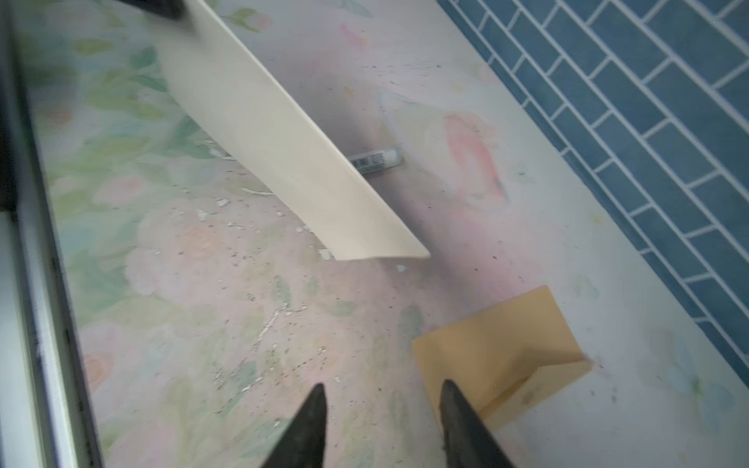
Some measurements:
How far should you strafe to line up with the envelope? In centimetres, please.
Answer: right by 14.7
How far does the small grey-capped stick sit from the gripper fingertips? In centimetres, please. Digits only.
Answer: 30.9
Along the gripper's pointing direction, how far is the fingertip plane from the envelope? In centimetres, please. Digits only.
Answer: 17.4
